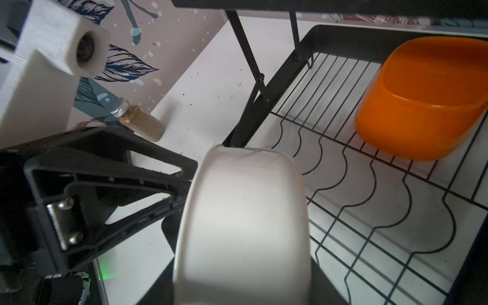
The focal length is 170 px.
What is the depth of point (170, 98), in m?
0.520
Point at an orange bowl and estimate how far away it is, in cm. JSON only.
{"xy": [424, 102], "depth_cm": 15.9}
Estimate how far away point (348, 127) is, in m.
0.253
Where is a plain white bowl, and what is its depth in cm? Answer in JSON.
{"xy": [243, 256], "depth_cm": 6.2}
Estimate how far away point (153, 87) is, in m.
0.572
